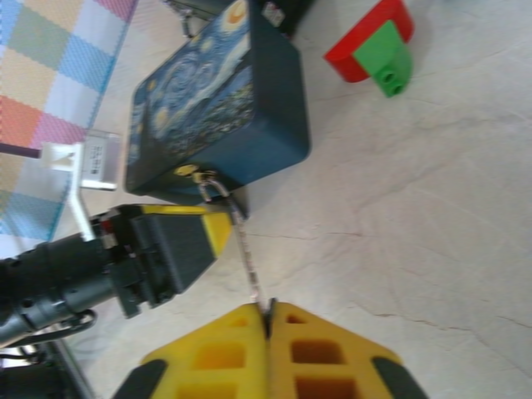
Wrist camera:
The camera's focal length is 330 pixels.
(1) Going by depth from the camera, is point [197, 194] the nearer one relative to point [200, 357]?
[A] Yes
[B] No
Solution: B
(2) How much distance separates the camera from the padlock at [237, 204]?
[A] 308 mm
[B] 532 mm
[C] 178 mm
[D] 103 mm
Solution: A
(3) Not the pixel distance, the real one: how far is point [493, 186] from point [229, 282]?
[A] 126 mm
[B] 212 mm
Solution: B
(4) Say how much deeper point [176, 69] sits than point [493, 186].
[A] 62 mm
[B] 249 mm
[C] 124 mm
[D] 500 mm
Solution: C
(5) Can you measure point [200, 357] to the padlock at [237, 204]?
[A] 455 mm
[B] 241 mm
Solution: B
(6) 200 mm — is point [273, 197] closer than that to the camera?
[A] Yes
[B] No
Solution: B
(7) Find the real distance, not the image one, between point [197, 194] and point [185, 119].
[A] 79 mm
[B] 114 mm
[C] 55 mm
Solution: A
